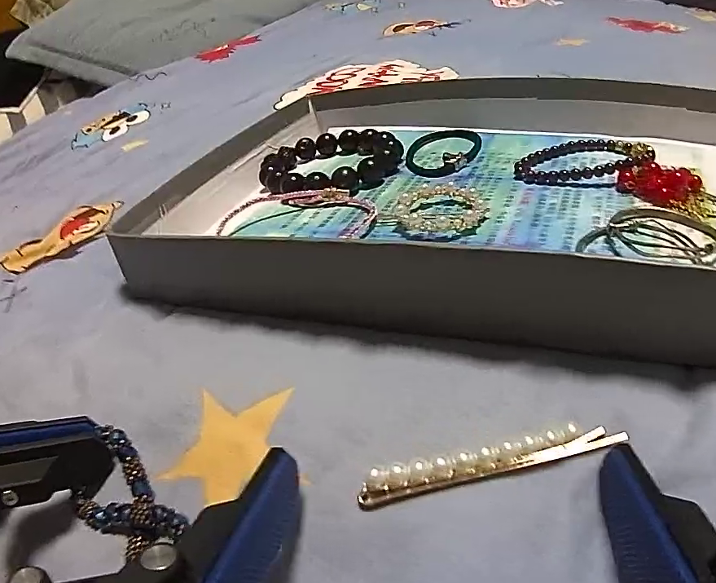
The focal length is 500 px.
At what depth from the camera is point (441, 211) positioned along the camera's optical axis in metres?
0.220

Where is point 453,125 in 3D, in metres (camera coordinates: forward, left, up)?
(0.300, -0.057, 0.105)

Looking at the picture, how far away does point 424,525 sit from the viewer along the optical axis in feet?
0.362

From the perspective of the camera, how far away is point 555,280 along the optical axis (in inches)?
4.77

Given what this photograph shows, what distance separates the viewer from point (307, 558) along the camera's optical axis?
0.370ft

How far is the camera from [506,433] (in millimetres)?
122

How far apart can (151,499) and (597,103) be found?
0.942ft

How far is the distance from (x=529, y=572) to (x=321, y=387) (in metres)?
0.082

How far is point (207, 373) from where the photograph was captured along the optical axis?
0.554 feet

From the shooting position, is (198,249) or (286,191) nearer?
(198,249)

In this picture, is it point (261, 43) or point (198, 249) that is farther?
point (261, 43)

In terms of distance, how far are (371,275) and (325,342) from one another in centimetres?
3.1

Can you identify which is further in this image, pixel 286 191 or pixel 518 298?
pixel 286 191

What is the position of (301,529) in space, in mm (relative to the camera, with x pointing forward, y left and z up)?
(119, 16, -61)

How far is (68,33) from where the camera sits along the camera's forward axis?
728 millimetres

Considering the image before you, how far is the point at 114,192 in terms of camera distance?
0.353 m

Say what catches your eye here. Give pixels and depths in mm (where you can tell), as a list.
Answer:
- bracelet (134, 513)
- grey tray (493, 309): 136 mm
- pillow (167, 7): 820 mm

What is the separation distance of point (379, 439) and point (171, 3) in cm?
101.0
